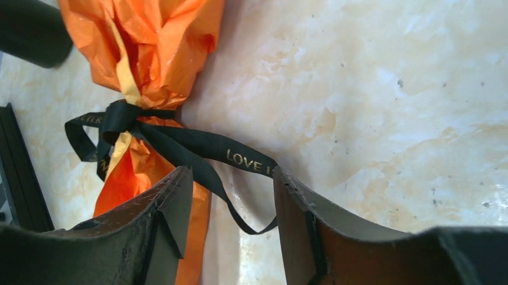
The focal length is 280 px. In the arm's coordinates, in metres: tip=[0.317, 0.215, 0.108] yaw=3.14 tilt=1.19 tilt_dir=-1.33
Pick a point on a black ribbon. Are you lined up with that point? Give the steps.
Black ribbon: pixel (184, 145)
Where the gripper would land if it went straight down: (290, 183)
Offset right in the picture ≈ -0.077 m
Offset up in the picture ≈ 0.033 m
Picture right, in the arm's axes = (cos(yaw), sin(yaw)) = (cos(3.14), sin(3.14)) = (-1.000, 0.002)
Picture up, in the arm's axes = (-sin(yaw), cos(yaw)) = (-0.002, -1.000)
Move = offset right * picture right + offset up * picture up = -0.077 * (-1.000, 0.002) + 0.033 * (-0.002, -1.000) = (0.077, -0.033) m
Target = tip + move = (0.317, 0.215) + (0.077, -0.033) = (0.394, 0.182) m
Distance to move = sqrt(0.077^2 + (-0.033)^2) = 0.084 m
Lined up (within 0.02 m)? 0.084 >= 0.02, so no
